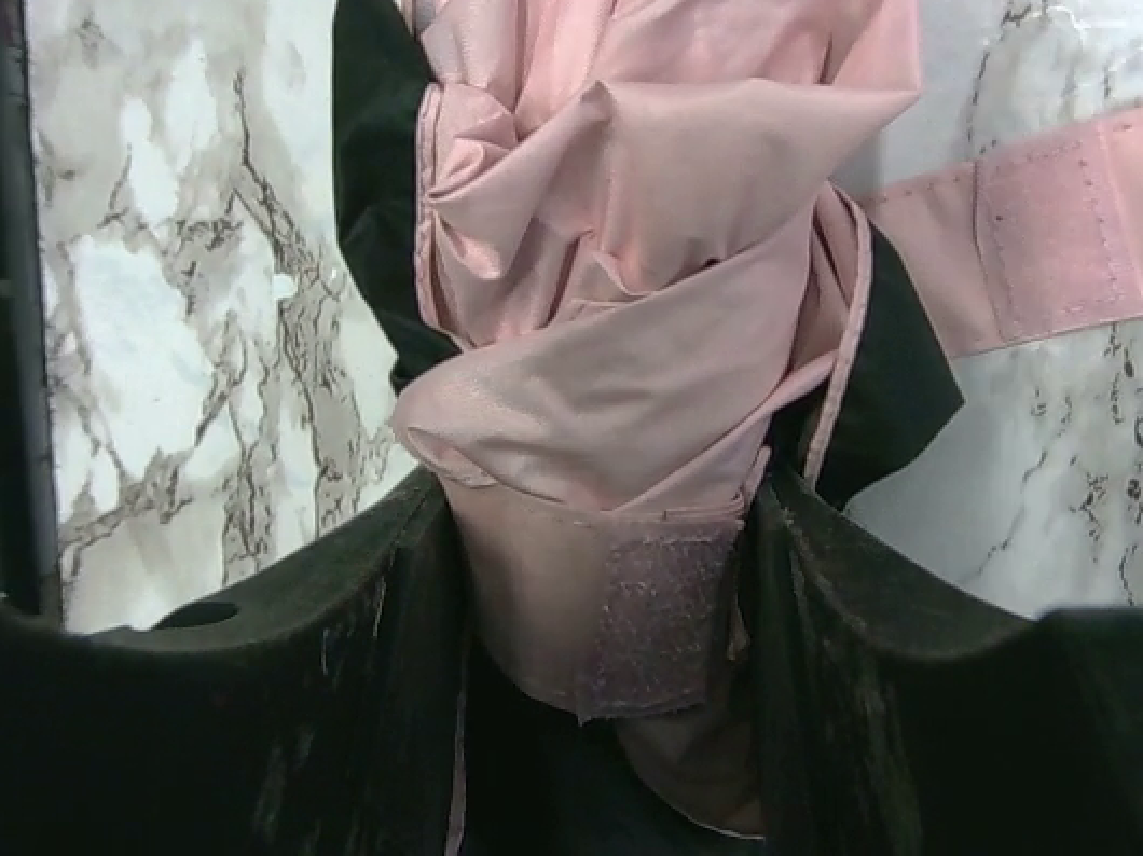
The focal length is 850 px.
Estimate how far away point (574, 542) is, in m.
0.099
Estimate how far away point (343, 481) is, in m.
0.184
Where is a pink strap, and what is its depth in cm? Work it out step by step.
Pixel: (1100, 221)
Opposite edges: (1034, 139), (1083, 327)
Size in the image = sqrt((1083 - 1034)**2 + (327 - 139)**2) = 194 px
Actual size ~ 3.0 cm
Depth = focal length * actual size / size in the image = 850 * 3.0 / 194 = 13.1 cm
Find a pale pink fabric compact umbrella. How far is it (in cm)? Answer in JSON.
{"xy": [658, 14], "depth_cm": 8.6}
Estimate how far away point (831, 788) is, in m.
0.072
